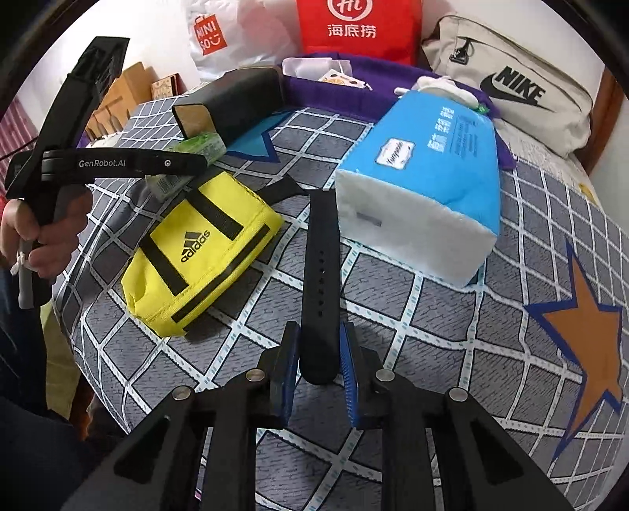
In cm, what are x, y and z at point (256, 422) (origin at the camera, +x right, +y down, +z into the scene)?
(-2.0, 4.9, 6.3)

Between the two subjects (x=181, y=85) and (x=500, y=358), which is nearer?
(x=500, y=358)

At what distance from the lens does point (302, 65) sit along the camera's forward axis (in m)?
0.281

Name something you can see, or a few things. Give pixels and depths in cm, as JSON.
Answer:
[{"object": "blue tissue pack", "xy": [429, 181], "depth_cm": 10.1}, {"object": "black strap", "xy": [321, 283], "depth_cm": 13.6}, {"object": "grid-patterned bed cover", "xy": [433, 338], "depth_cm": 11.8}]

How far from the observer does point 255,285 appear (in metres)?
0.144

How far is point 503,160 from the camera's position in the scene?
0.184 m

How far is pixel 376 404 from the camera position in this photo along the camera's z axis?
0.216 ft

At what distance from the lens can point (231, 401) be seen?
62 millimetres

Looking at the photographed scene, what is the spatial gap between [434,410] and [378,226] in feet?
0.317

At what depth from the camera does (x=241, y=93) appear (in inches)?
7.89

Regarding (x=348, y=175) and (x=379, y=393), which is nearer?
(x=379, y=393)

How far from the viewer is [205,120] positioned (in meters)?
0.196

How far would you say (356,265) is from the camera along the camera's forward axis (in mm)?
144

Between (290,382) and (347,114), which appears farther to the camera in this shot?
(347,114)

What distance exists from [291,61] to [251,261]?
0.359 metres

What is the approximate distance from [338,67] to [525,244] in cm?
34.3

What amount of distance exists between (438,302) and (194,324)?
14.8cm

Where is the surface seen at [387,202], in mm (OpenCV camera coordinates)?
(33, -32, 112)
